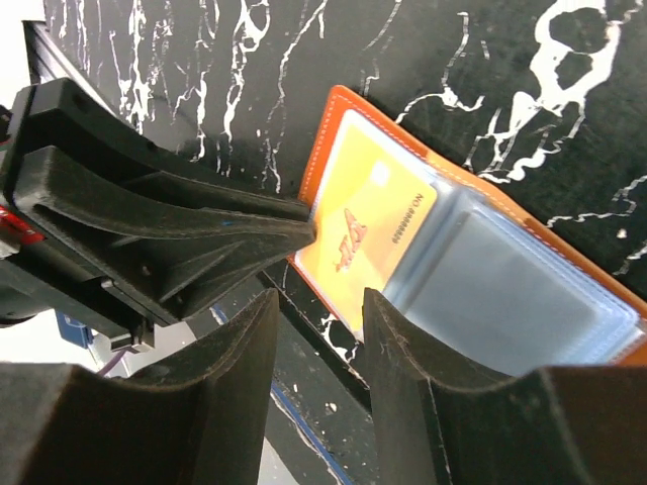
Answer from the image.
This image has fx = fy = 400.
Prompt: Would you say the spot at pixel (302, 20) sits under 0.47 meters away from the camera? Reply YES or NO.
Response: YES

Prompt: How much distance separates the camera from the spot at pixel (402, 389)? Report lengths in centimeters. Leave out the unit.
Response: 7.5

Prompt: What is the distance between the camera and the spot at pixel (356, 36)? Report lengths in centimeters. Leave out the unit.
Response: 17.0

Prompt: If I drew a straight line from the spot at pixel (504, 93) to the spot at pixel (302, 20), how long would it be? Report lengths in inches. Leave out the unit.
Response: 4.2

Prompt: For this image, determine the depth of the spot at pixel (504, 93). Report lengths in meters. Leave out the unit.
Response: 0.133

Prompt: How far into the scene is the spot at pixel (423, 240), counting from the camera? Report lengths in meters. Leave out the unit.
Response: 0.156

